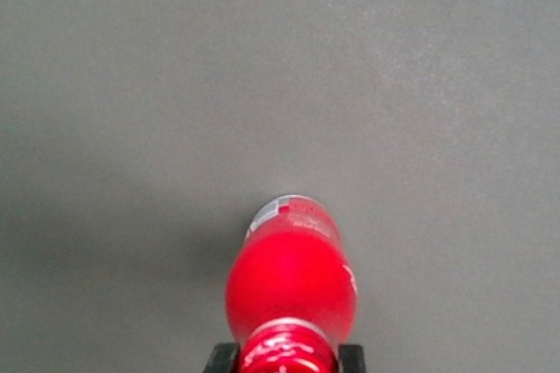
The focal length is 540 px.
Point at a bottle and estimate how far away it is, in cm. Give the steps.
Position in the image: (291, 282)
Endpoints: (228, 321), (352, 321)
Apparent span = 352 - 228 = 124 px
True span ≈ 4.2 cm
Distance = focal length * true span / apparent span = 540 * 4.2 / 124 = 18.3 cm
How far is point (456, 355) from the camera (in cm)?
33.0
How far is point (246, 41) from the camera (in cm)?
28.9
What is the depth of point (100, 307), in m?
0.30
